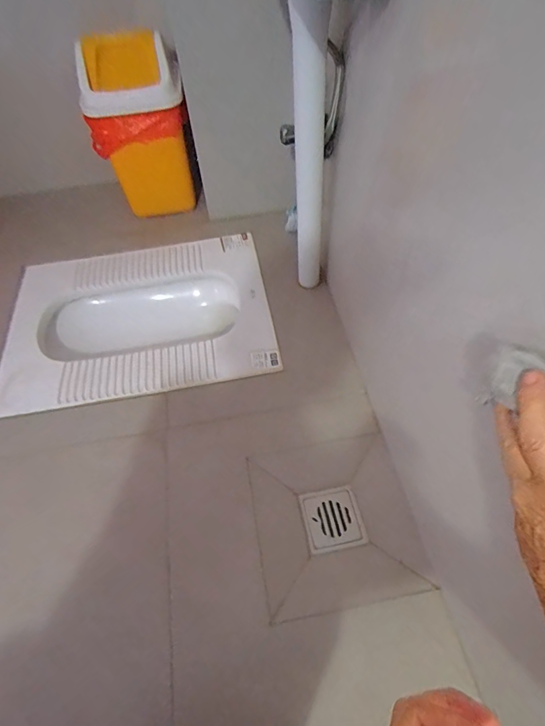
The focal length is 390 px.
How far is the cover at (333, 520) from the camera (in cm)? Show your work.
Opposite edges: (326, 490), (339, 549)
Actual span ≈ 10.1 cm
Apparent span = √((339 − 326)² + (549 − 490)²) = 60 px
Depth = focal length × actual span / apparent span = 390 × 10.1 / 60 = 65.7 cm
